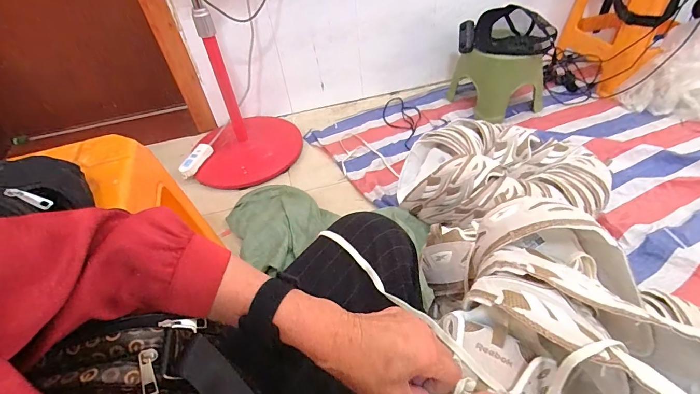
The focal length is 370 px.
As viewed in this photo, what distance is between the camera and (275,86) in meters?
1.51

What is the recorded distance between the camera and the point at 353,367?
0.939 feet

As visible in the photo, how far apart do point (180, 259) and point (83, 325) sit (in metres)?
0.09

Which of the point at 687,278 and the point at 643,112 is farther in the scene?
the point at 643,112

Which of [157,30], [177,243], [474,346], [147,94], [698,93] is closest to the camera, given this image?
[177,243]

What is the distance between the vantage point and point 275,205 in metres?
1.14

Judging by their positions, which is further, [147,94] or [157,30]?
[147,94]

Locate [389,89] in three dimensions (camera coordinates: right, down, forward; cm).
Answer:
(17.8, -48.9, 166.6)

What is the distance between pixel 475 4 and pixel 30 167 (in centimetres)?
158.8

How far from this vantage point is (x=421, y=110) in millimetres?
1497

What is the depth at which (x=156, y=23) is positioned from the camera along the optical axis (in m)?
1.41

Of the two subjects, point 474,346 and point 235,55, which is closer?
point 474,346

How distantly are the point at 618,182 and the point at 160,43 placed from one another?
1699 millimetres

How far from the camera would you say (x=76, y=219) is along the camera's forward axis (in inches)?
11.32

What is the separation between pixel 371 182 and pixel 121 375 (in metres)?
0.97

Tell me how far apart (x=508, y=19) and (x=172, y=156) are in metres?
1.41

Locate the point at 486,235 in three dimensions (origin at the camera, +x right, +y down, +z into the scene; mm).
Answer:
(177, 50, 476)

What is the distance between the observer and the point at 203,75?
149.6 centimetres

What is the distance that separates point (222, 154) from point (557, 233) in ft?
3.92

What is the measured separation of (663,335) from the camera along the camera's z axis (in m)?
0.35

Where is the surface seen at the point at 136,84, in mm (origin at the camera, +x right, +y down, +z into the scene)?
(-996, -524, 1711)

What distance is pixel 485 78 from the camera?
52.19 inches

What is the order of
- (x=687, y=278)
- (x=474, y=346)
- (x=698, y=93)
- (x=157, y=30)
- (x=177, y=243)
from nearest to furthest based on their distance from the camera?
(x=177, y=243)
(x=474, y=346)
(x=687, y=278)
(x=698, y=93)
(x=157, y=30)
